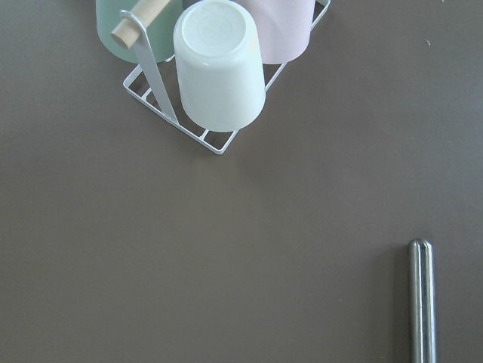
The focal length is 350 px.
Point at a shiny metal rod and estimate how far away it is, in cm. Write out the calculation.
Position in the image: (421, 274)
Edge pixels: (410, 301), (434, 300)
Size in the image = sqrt((434 - 410)^2 + (301 - 300)^2) = 24 px
True size: about 2.3 cm
Distance = focal length * true size / size in the image = 350 * 2.3 / 24 = 33.5 cm
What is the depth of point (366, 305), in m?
0.365
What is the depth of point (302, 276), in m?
0.367
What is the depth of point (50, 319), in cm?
35.0
